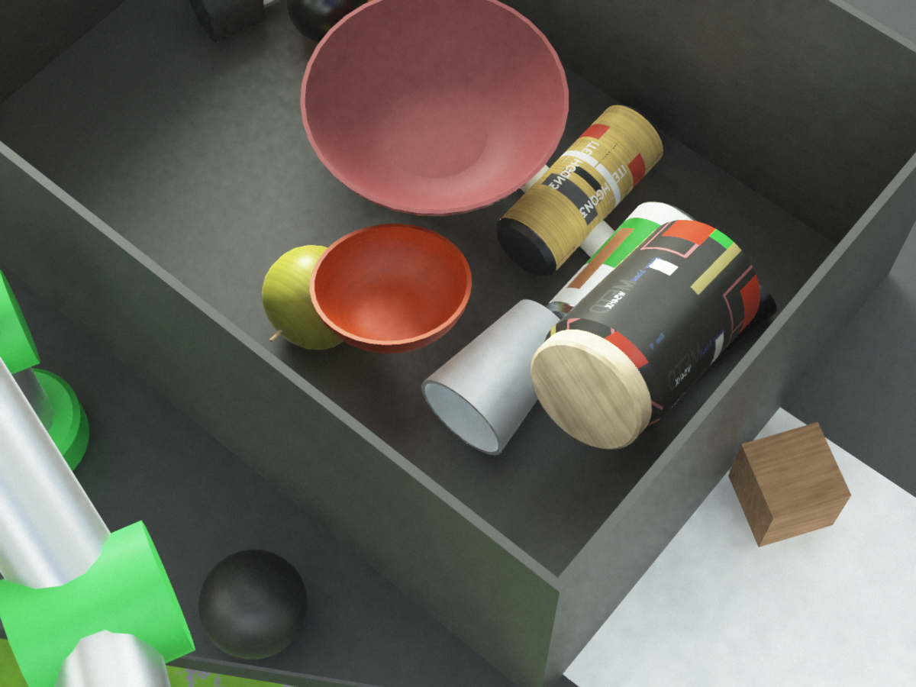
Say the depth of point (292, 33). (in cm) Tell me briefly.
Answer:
116.8 centimetres or so.
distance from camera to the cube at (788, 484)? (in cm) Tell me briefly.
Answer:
It's about 94.1 centimetres away.
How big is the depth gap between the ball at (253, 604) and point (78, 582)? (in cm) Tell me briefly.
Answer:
Roughly 28.1 centimetres.
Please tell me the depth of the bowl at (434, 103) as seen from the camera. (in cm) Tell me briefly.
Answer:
I'd say 102.8 centimetres.
